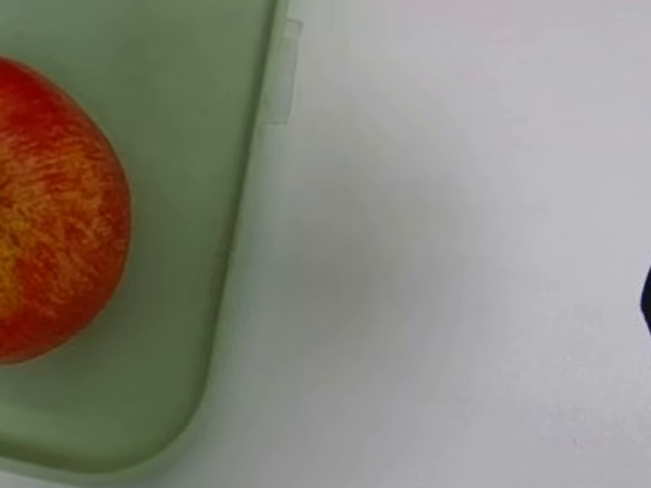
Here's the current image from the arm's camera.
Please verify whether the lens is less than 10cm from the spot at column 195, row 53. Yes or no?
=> no
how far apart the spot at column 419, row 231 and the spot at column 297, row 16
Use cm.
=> ~7.2cm
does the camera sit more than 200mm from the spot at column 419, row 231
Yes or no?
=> yes
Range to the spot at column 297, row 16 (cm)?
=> ~29.9cm
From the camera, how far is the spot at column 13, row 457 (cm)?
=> ~27.7cm
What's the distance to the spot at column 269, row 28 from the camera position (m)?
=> ~0.296m
